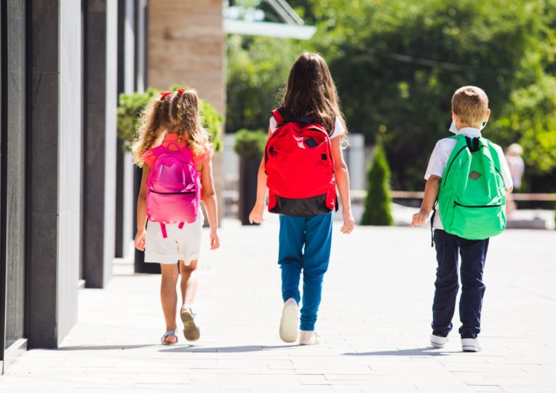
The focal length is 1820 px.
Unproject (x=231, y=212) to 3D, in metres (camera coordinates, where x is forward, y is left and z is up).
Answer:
(49.52, 1.25, -0.42)

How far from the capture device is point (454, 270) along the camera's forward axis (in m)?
11.5

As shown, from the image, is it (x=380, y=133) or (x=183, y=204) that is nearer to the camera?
(x=183, y=204)

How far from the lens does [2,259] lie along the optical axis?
9.46 m

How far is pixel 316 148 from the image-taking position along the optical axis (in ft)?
36.1

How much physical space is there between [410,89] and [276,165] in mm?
53125

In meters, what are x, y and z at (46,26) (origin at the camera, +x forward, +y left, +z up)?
(11.04, 1.40, 1.03)

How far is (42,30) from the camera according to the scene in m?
11.0

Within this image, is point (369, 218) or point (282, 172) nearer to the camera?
point (282, 172)

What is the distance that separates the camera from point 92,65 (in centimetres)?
1675

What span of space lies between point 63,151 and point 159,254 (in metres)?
0.88

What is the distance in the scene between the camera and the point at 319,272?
11598mm

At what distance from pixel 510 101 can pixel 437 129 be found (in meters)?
2.74

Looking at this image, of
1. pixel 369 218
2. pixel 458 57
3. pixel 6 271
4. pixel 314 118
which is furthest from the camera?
pixel 458 57

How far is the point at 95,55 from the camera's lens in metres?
16.8

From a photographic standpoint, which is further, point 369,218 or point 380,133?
point 380,133

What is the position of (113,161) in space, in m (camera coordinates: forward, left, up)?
(18.31, 1.66, 0.35)

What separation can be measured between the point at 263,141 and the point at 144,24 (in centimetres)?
851

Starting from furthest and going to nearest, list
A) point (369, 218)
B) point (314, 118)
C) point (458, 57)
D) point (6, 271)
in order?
1. point (458, 57)
2. point (369, 218)
3. point (314, 118)
4. point (6, 271)

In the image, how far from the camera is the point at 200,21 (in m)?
36.9

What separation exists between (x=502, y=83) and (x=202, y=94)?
26.8 metres

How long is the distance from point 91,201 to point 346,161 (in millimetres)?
34855

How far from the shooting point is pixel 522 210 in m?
64.9
